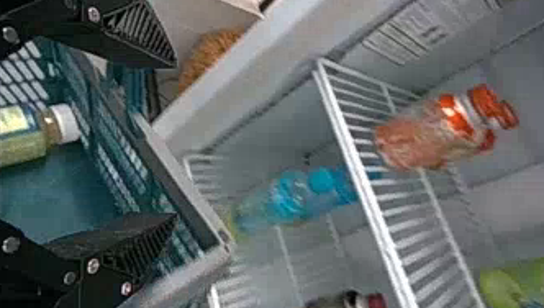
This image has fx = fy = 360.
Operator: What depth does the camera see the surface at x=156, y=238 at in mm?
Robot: Approximately 157 millimeters
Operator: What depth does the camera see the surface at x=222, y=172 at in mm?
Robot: Approximately 646 millimeters
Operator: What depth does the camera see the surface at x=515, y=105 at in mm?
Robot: Approximately 551 millimeters
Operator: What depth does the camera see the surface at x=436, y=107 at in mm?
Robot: Approximately 361 millimeters
